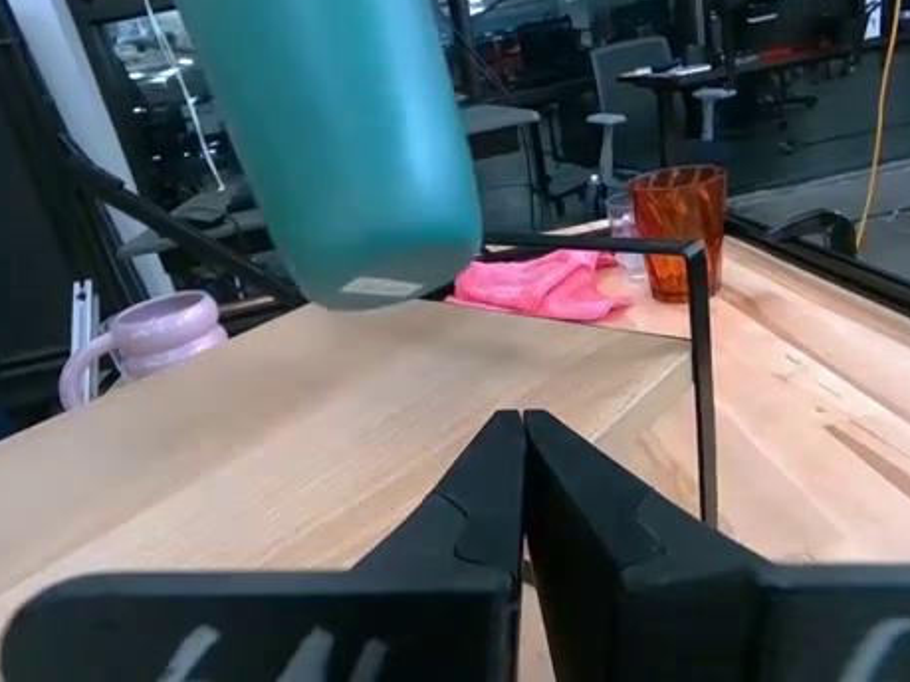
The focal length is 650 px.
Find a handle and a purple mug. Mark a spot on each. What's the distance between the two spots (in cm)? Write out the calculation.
Handle: pixel (90, 353), depth ≈ 52.3 cm
Purple mug: pixel (165, 328), depth ≈ 52.5 cm
Offset across the image ≈ 6.5 cm
Depth offset = 52.5 − 52.3 = 0.2 cm
Total distance = √(offset across the image² + depth offset²) = √(6.5² + 0.2²) = 6.5 cm
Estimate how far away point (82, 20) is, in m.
3.651
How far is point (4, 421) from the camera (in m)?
0.782
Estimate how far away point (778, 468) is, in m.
0.368
